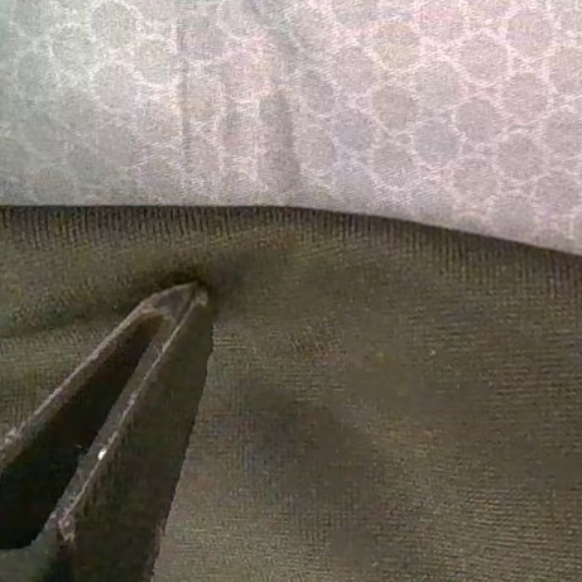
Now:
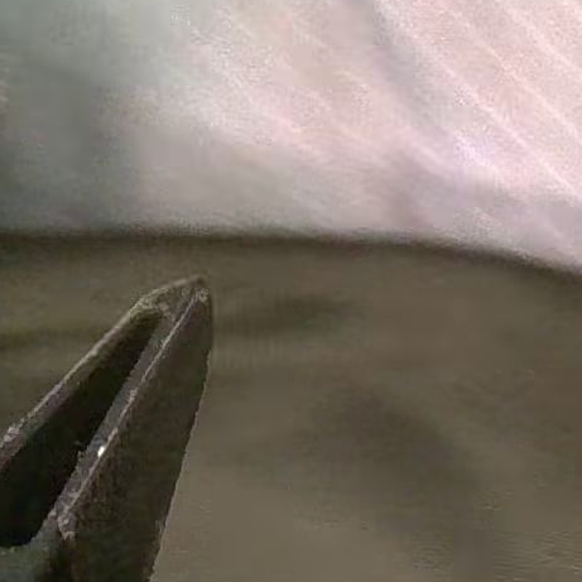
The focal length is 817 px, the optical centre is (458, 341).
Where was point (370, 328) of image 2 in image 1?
[255, 307]
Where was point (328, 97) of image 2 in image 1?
[200, 55]
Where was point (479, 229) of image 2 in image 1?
[372, 194]
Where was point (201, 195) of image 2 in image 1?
[65, 168]
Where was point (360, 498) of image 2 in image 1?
[256, 495]
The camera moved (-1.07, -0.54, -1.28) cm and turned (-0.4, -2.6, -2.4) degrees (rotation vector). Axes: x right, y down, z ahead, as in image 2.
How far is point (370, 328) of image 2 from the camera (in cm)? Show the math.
Same point in image 1: (255, 307)
Lens distortion: small
With the camera's turn undone = (255, 307) rotated by (0.4, 2.6, 2.4) degrees = (296, 294)
Disparity in x = 296 - 370 = -74 px
Pixels from centre = 296 - 458 = -162 px
Depth = (focal length × move right - pixels from centre × move ahead) / disparity = (817 × (-1.07) - (-162) × (-1.28)) / (-74) = (-874.19 - 207.36) / (-74) = -1081.55 / (-74) = 14.6 cm
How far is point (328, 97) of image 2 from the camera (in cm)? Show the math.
Same point in image 1: (200, 55)
Lens distortion: small
With the camera's turn undone = (200, 55) rotated by (0.4, 2.6, 2.4) degrees = (252, 43)
Disparity in x = 252 - 328 = -76 px
Pixels from centre = 252 - 458 = -206 px
Depth = (focal length × move right - pixels from centre × move ahead) / disparity = (817 × (-1.07) - (-206) × (-1.28)) / (-76) = (-874.19 - 263.68) / (-76) = -1137.87 / (-76) = 15.0 cm
